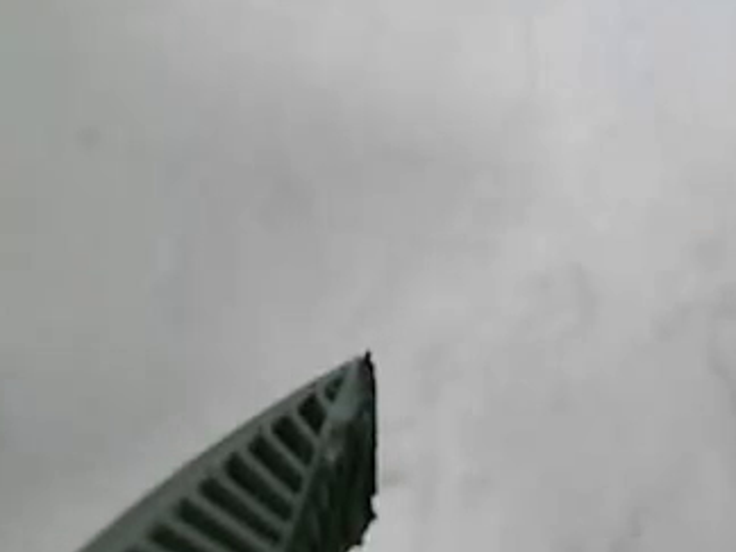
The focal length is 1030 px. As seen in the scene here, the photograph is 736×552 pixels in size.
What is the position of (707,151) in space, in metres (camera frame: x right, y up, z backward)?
(0.068, 0.025, -0.203)

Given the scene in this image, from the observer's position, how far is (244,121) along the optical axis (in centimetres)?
18.3

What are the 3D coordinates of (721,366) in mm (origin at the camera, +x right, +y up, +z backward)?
(67, -17, -196)

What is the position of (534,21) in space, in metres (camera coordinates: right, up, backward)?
(0.033, 0.050, -0.200)

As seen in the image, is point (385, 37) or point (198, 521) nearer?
point (198, 521)

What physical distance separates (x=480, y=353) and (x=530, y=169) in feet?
0.120

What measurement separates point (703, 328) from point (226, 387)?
0.090 meters

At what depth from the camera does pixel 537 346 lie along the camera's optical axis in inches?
7.40

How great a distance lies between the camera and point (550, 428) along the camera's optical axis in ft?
0.610

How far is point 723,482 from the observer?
192 mm

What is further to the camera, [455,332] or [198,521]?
[455,332]

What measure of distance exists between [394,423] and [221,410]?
1.15 inches

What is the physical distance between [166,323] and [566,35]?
95 millimetres

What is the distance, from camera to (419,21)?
0.194 meters

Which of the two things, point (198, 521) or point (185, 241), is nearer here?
point (198, 521)

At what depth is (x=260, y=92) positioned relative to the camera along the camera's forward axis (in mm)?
185

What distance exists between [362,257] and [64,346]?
0.051 metres

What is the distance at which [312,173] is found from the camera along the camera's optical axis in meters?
0.184

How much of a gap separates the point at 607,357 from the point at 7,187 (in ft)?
0.358

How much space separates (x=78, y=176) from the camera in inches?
6.90

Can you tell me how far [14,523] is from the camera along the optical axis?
164mm
